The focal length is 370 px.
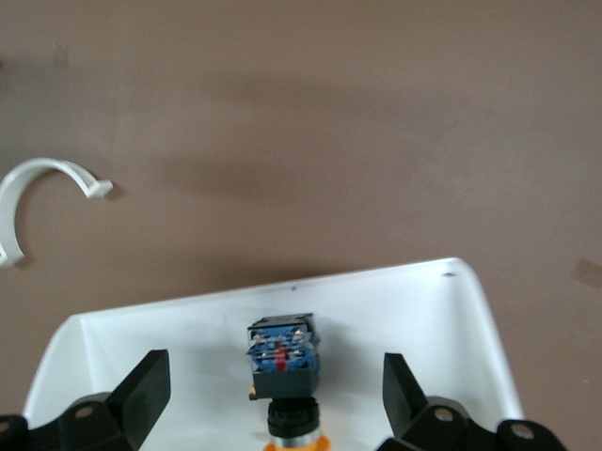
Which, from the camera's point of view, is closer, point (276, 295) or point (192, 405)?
point (276, 295)

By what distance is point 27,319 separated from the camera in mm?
514

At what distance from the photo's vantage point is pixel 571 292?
0.386m

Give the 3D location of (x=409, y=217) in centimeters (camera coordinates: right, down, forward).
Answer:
(12.1, -1.1, 41.3)

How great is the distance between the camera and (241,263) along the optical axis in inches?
17.80

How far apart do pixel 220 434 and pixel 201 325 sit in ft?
0.267

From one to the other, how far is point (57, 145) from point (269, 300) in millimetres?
441

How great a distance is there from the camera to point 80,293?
49.6cm

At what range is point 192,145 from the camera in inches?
18.00

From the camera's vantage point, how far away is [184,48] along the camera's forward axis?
0.454 meters

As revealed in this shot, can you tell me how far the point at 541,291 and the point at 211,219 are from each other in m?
0.388

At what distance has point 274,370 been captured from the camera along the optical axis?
196 mm

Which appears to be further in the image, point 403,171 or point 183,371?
point 403,171

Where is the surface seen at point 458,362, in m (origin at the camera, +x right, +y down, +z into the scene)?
(0.093, 0.081, 0.216)

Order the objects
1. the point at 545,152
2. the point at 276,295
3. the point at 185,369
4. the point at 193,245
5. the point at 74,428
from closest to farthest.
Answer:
the point at 74,428, the point at 276,295, the point at 185,369, the point at 545,152, the point at 193,245

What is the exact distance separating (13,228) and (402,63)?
1.851 feet

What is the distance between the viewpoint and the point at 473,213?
40.0 centimetres

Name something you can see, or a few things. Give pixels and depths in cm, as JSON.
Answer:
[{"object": "yellow button", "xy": [283, 361], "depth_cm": 19.7}]
